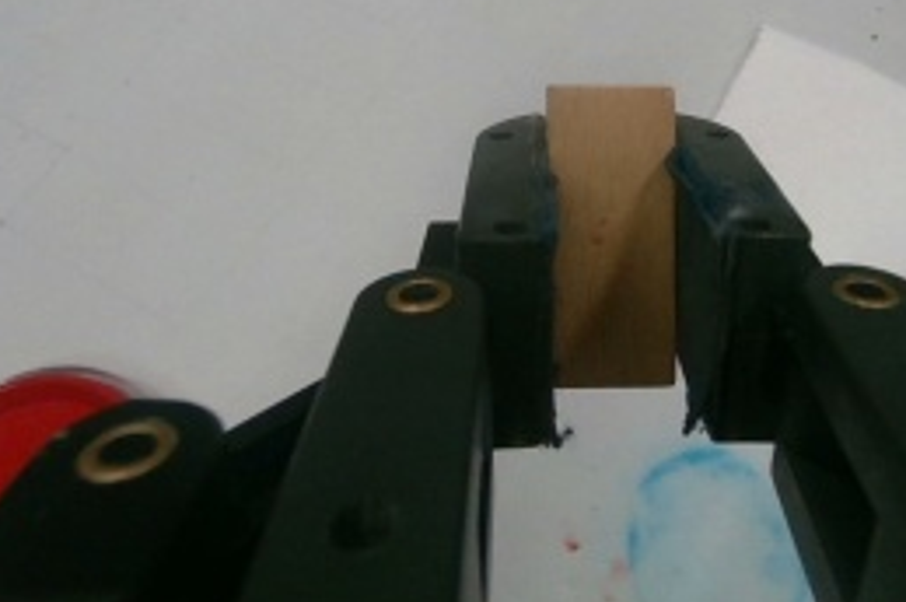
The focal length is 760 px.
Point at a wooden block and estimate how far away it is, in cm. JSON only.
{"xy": [613, 232], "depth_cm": 10.1}
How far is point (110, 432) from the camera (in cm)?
6.2
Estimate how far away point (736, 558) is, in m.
0.192
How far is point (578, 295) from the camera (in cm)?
10.1
